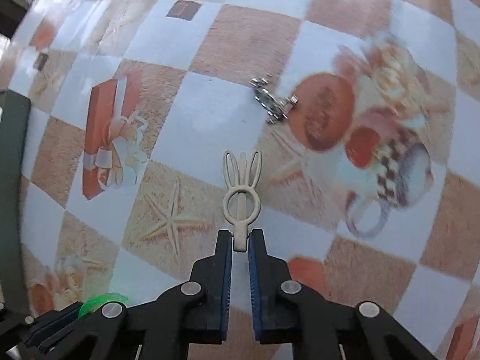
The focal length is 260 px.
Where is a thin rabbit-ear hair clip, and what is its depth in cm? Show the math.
Position in the image: (241, 198)
Opposite edges: (241, 252), (242, 153)
Size in pixels = √((242 - 241)² + (252 - 153)²) = 99 px
Real size ≈ 5.1 cm
Depth = focal length · real size / size in pixels = 260 · 5.1 / 99 = 13.4 cm
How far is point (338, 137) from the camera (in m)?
0.146
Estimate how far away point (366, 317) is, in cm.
6.1
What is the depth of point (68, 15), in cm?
20.4
